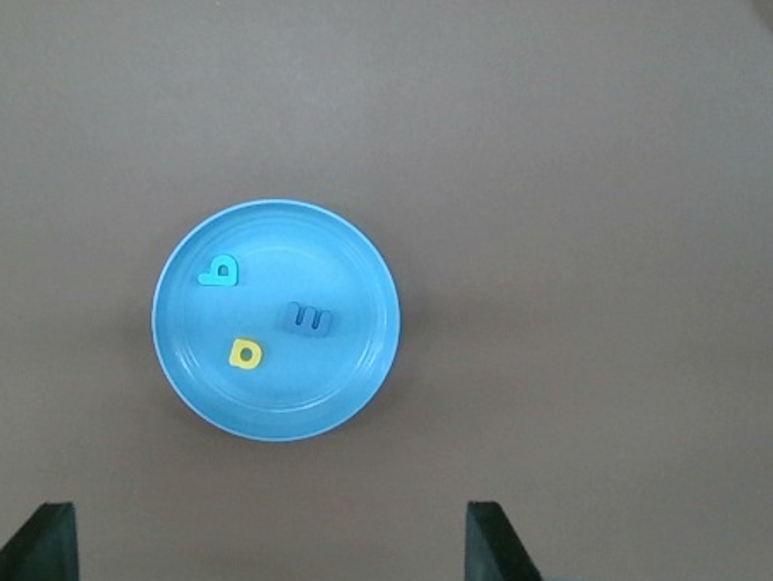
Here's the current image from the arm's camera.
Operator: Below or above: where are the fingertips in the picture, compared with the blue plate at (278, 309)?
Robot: below
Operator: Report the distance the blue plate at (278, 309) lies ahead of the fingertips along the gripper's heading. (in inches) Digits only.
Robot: 15.0
